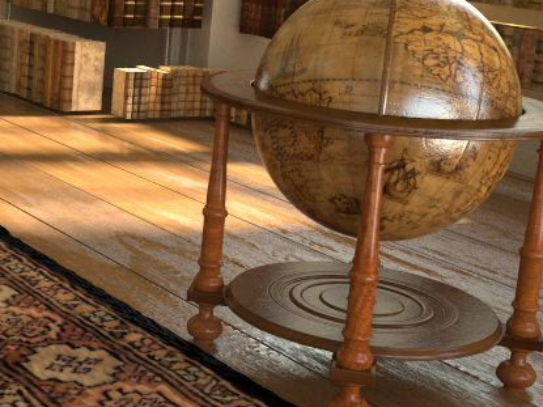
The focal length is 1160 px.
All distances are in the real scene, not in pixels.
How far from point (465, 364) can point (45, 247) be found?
197 cm

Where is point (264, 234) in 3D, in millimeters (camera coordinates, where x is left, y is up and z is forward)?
(37, -157, 5932)

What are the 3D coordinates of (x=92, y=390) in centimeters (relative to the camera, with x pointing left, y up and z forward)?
(57, -60, 372)

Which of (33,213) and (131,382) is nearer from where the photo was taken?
(131,382)

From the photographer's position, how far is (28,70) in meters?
9.09

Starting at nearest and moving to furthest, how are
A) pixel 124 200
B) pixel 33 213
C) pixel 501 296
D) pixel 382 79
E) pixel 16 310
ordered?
pixel 382 79
pixel 16 310
pixel 501 296
pixel 33 213
pixel 124 200

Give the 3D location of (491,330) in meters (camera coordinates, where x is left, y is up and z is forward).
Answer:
(-0.73, -0.42, 4.08)

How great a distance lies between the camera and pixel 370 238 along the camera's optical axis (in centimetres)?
360

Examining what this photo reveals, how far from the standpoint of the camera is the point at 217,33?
9373 mm

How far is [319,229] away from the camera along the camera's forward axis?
614cm

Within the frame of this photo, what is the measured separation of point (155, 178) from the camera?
692 centimetres

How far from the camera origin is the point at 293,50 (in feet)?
12.5

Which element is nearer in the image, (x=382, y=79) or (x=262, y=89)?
(x=382, y=79)

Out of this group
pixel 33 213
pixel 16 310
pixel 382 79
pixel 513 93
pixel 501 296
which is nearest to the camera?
pixel 382 79

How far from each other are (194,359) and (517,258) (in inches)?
95.3

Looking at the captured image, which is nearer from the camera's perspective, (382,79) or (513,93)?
(382,79)

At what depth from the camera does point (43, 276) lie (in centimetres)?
479

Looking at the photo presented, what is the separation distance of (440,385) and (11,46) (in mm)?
6086

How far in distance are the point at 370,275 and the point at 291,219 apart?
2690 millimetres

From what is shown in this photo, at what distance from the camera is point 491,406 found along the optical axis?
13.3 feet

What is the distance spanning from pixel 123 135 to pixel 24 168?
143cm

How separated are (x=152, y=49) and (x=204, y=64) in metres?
0.67

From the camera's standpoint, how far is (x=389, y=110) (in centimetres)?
364
